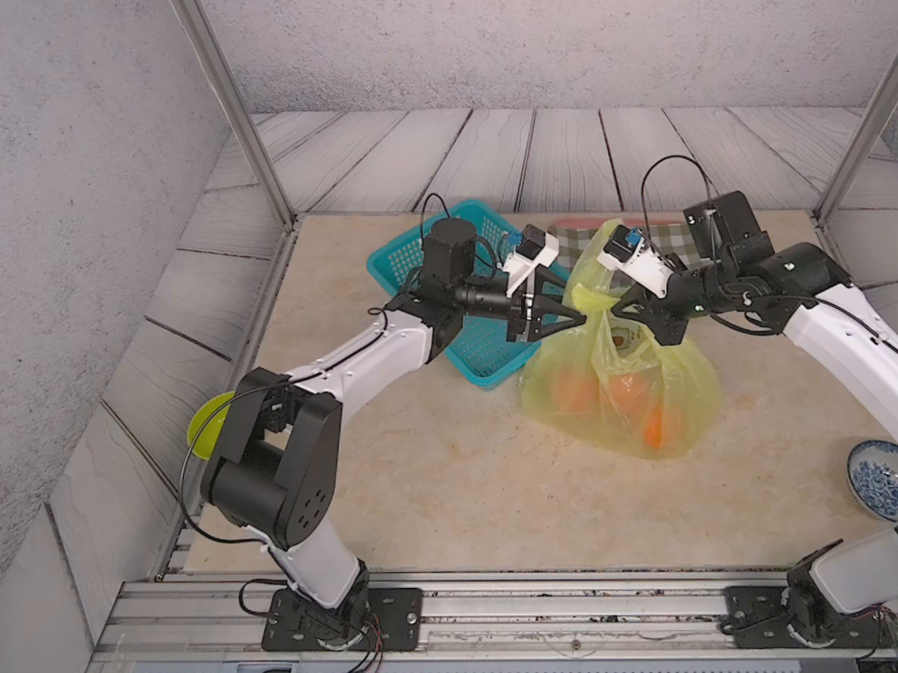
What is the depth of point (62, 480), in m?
0.67
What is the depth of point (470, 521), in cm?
83.6
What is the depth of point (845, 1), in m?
0.92
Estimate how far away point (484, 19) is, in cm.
95.0
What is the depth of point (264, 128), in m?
1.10
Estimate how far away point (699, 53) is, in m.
1.00
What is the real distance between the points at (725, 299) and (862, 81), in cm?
67.7
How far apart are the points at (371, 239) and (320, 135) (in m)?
0.23
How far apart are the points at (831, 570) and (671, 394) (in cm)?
26.0
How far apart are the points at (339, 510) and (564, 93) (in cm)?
79.3
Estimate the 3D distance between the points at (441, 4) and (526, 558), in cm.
85.8
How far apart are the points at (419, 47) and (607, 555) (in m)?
0.86
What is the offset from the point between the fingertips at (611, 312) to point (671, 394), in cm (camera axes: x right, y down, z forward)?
8.8, 11.7, 3.0
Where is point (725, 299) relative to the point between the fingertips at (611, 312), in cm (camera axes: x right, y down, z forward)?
10.2, -2.8, -14.1
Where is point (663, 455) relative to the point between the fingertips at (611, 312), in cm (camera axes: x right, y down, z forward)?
9.4, 22.7, 10.3
